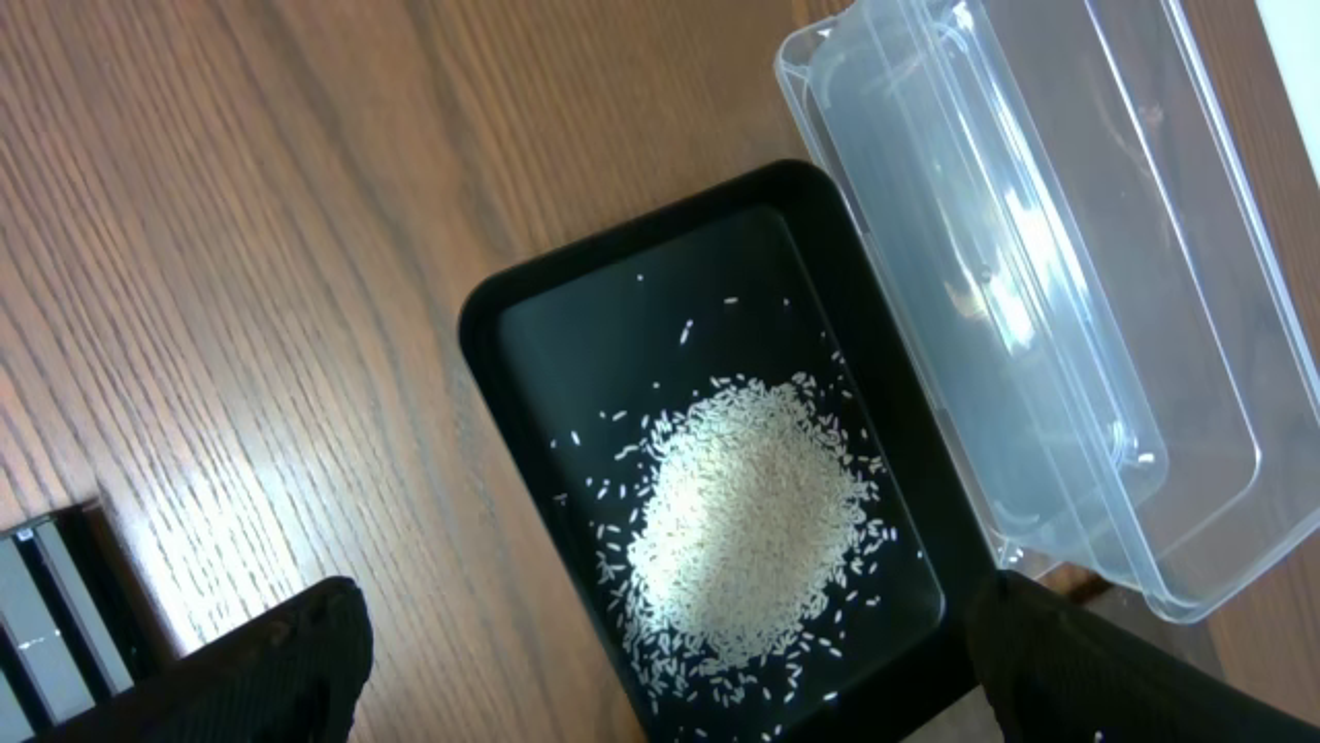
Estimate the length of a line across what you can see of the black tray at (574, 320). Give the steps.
Actual size ≈ 19.0 cm
Opposite edges: (565, 562), (929, 409)
Size in the image = √((929 − 565)² + (562 − 409)²) = 395 px
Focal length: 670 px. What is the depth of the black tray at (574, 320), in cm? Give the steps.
Depth = focal length × actual size / size in the image = 670 × 19.0 / 395 = 32.2 cm
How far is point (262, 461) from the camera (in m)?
0.276
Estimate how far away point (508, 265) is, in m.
0.305
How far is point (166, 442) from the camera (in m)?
0.267
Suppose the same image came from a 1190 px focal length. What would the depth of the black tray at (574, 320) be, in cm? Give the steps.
Depth = focal length × actual size / size in the image = 1190 × 19.0 / 395 = 57.2 cm
